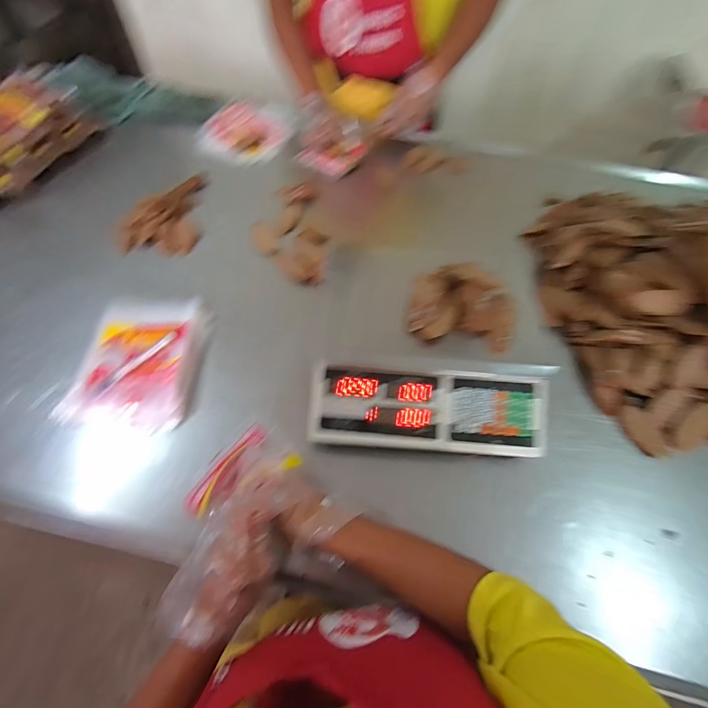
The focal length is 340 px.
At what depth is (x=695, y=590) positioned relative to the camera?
438 millimetres

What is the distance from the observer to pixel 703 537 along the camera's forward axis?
1.525ft

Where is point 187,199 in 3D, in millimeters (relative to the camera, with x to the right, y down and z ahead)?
(-369, -343, 752)

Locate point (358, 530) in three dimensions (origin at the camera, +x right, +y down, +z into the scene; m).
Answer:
(0.004, 0.185, 0.356)

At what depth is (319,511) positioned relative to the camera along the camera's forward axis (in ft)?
1.243

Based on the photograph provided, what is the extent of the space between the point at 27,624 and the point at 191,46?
2607 millimetres

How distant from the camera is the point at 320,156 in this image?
0.868 meters

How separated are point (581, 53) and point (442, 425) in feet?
6.488

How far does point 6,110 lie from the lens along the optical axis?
2.508ft

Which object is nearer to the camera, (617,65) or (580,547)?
(580,547)

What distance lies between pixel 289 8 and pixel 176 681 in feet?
4.418

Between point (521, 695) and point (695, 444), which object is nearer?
point (521, 695)

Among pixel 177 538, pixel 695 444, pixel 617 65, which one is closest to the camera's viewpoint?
pixel 177 538

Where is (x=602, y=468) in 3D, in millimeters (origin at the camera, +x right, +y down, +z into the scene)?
(383, 176, 524)

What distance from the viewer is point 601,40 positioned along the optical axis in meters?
1.438

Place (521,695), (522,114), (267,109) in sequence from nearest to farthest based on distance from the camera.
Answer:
(521,695) → (267,109) → (522,114)

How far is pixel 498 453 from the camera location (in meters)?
0.465

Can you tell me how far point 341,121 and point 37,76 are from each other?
2.860 feet

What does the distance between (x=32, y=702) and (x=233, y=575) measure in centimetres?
129.7

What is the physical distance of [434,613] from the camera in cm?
30.7

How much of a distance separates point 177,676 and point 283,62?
133.3 cm

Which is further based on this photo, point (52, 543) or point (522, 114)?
point (522, 114)

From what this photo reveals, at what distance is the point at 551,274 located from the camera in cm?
66.7
